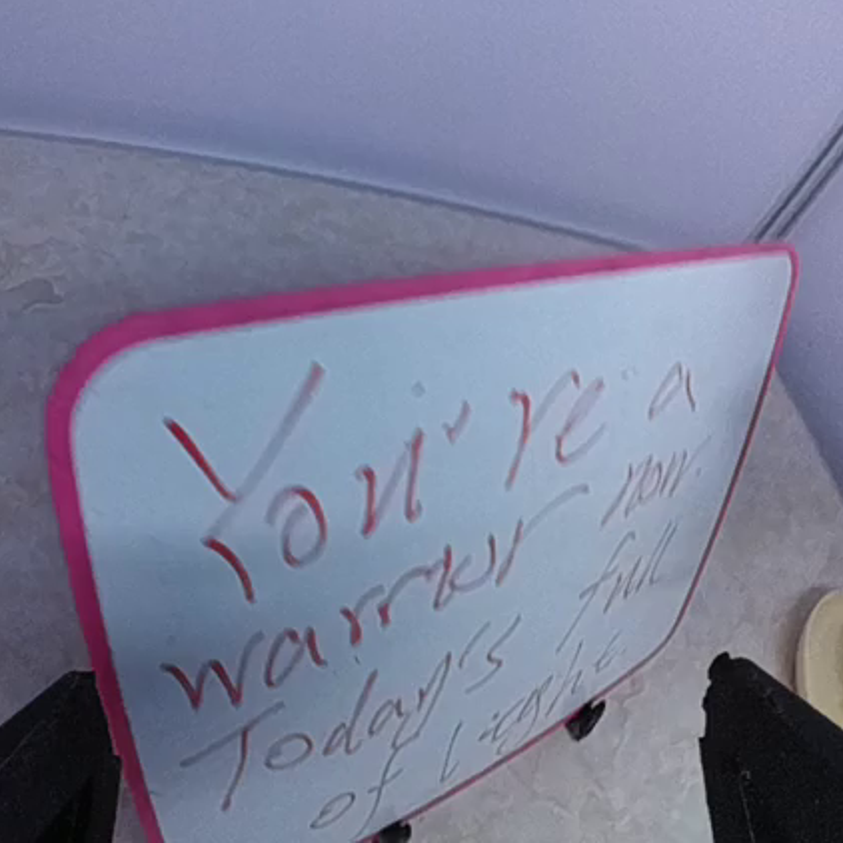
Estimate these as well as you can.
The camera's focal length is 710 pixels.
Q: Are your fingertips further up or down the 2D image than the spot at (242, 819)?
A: up
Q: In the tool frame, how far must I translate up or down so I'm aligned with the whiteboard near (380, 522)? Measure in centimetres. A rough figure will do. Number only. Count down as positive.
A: 4
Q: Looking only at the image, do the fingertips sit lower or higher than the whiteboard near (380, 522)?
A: lower
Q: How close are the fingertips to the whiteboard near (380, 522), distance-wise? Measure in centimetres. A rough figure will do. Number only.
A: 11
